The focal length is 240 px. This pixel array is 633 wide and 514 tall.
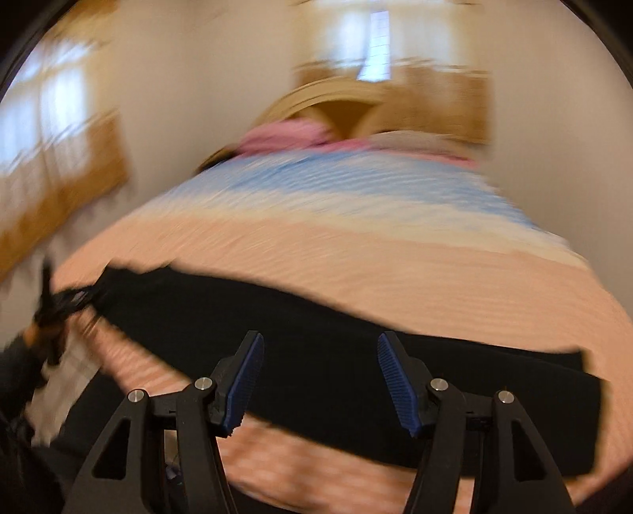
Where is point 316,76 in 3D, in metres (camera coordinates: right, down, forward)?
(-0.017, -1.552, 1.464)

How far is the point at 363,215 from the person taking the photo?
563mm

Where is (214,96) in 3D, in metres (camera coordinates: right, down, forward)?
(-1.036, -1.746, 1.787)

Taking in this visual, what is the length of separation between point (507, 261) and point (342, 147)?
1.382m

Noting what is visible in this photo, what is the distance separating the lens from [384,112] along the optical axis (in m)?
1.463

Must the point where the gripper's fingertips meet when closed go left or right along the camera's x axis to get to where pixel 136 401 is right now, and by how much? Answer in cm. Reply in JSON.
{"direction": "left", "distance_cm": 6.3}

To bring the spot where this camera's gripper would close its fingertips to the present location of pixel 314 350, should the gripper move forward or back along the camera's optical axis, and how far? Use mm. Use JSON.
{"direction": "forward", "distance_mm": 116}

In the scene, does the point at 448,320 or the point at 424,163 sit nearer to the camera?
the point at 448,320

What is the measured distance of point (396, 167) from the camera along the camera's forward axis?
3.154 feet

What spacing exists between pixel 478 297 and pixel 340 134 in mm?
1806

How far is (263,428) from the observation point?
0.638 ft

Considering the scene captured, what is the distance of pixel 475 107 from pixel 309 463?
6.811 feet

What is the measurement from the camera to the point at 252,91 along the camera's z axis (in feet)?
5.538

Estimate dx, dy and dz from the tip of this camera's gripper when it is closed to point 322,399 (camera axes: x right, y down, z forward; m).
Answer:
(0.002, 0.082, 0.075)

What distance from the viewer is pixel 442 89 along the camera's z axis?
1200 mm

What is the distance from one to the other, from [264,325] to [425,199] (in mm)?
591

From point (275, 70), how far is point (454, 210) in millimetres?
1979

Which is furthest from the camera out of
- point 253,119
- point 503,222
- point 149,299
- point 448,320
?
point 253,119

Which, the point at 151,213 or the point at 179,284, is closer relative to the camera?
the point at 179,284

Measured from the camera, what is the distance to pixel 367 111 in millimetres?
1516

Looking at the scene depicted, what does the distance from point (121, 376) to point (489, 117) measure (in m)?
2.263

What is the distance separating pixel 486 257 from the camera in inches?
14.48

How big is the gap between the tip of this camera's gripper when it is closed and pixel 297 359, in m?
0.125

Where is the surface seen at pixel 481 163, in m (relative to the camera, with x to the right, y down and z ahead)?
(1.271, -0.849, 1.447)

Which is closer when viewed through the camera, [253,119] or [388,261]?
[388,261]

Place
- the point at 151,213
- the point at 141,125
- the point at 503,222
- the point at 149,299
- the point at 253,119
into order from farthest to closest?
1. the point at 253,119
2. the point at 141,125
3. the point at 151,213
4. the point at 503,222
5. the point at 149,299

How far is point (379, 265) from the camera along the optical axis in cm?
38.7
